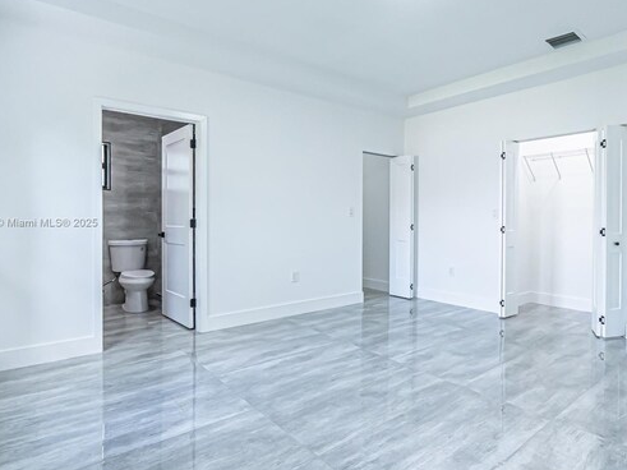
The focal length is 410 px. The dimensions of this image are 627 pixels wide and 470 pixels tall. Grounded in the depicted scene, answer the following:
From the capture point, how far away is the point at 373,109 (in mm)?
5455

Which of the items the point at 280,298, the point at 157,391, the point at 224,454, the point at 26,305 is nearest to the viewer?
the point at 224,454

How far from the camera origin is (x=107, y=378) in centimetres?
308

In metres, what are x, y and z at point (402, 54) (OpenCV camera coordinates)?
(0.90, -1.81, 3.98)

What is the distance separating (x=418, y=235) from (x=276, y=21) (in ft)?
11.7

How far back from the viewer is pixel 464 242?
5.24m

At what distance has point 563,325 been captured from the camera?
4.34 m

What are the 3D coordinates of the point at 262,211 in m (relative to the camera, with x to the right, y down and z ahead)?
(-0.56, -0.27, 4.61)

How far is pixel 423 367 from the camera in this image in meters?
3.16

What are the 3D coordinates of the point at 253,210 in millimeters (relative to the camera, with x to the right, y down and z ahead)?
(-647, -277, 4545)

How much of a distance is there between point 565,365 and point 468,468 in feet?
5.89

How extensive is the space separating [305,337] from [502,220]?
8.91 feet

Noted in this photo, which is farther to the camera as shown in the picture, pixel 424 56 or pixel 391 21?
pixel 424 56

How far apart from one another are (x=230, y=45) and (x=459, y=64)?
2355mm

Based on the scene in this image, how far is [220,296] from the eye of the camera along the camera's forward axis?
433 centimetres

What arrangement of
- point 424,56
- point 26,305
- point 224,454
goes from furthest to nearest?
point 424,56 → point 26,305 → point 224,454

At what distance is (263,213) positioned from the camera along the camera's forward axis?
462 cm

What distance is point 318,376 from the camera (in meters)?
3.04

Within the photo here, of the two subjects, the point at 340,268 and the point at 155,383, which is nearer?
the point at 155,383

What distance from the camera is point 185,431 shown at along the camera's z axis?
7.58 feet

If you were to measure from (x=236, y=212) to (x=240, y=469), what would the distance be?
284cm

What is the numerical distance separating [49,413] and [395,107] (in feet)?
15.7

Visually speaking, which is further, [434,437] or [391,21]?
[391,21]
